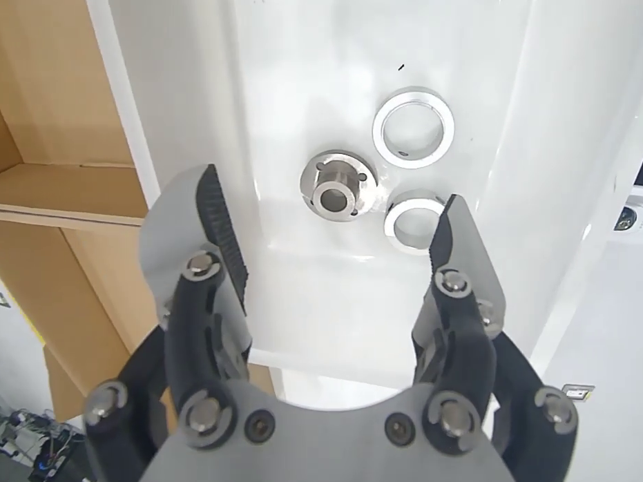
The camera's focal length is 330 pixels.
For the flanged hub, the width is 0.06 metres.
